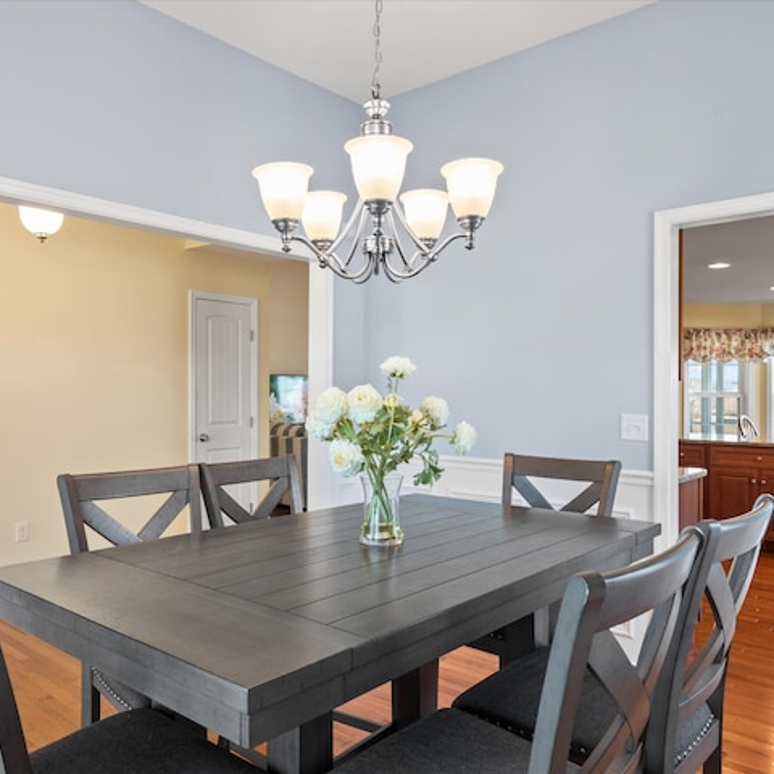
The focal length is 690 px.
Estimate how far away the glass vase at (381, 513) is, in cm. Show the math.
Edges: (391, 473), (390, 546)
Real size ≈ 20.0 cm
Apparent size = sqrt((391 - 390)^2 + (546 - 473)^2) = 73 px
Depth = focal length * real size / apparent size = 690 * 20.0 / 73 = 189.0 cm
